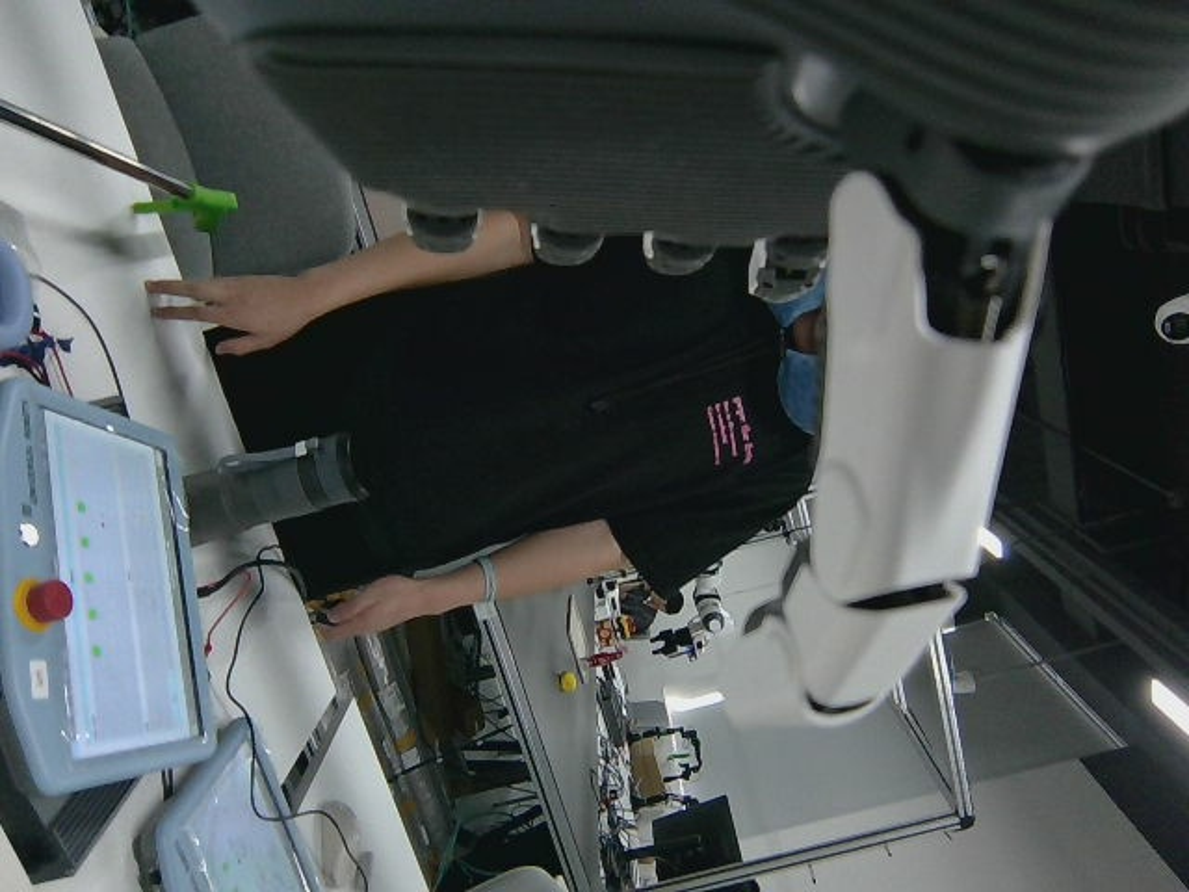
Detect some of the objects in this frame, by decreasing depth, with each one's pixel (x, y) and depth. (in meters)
- gray cylinder: [240, 493], 0.931 m
- metal rod: [62, 136], 0.877 m

